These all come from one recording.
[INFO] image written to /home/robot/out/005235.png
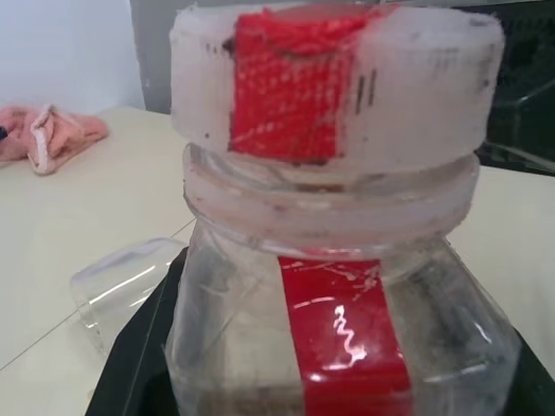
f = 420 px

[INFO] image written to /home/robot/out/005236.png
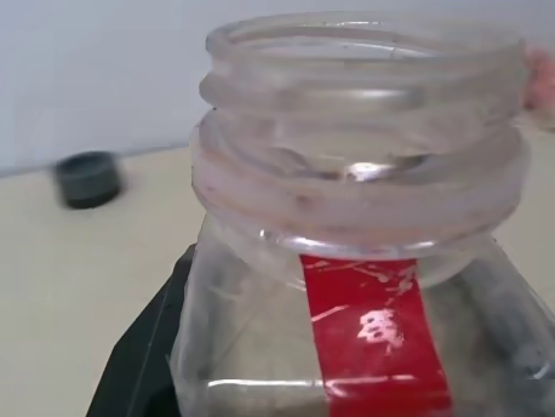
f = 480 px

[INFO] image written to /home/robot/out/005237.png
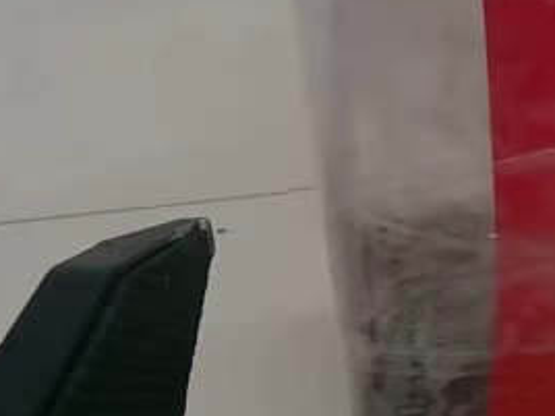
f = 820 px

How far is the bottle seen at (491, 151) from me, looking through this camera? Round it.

Looks like 9 cm.

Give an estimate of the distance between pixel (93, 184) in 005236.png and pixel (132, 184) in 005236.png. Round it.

It comes to 4 cm.

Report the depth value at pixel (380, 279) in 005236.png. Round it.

Somewhere near 6 cm.

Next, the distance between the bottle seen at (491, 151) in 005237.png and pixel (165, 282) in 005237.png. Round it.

Estimated: 4 cm.

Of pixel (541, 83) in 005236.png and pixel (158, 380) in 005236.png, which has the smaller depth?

That's pixel (158, 380) in 005236.png.

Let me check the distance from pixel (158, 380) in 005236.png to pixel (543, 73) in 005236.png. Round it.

Around 62 cm.

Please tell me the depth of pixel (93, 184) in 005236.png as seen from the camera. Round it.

Estimated at 44 cm.

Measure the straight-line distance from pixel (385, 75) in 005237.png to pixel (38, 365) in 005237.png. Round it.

Around 4 cm.

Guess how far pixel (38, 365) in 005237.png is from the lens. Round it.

About 7 cm from the camera.

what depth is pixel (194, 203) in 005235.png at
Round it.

Close to 7 cm.

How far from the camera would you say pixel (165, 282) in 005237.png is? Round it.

The depth is 9 cm.

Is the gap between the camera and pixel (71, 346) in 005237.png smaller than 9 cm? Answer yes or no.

Yes.

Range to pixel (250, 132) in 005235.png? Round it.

6 cm from the camera.

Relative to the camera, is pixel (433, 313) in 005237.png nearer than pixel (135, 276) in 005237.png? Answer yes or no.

No.

